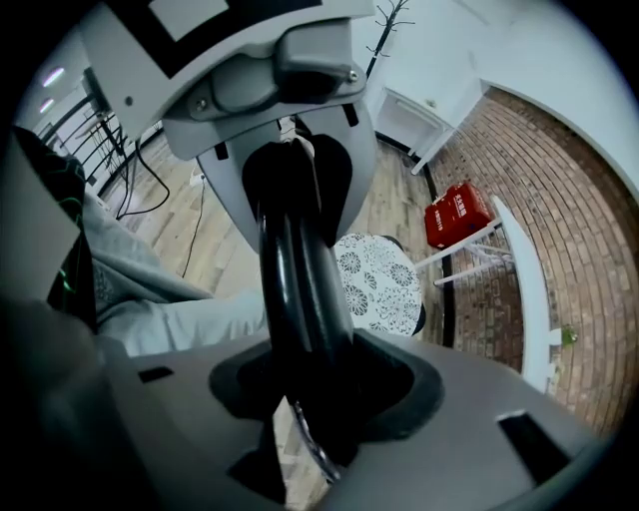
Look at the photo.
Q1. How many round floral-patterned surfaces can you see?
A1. Just one.

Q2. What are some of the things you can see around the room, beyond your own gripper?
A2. There's a red box, a round white surface with dark floral patterns, a white table-like piece, a brick-patterned surface, wood flooring, black cables and someone's light-coloured trousers.

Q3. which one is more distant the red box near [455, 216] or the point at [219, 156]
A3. The red box near [455, 216].

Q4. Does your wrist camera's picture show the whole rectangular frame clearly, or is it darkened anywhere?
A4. The corners are dark, while the middle of the wide, curved view is fairly bright.

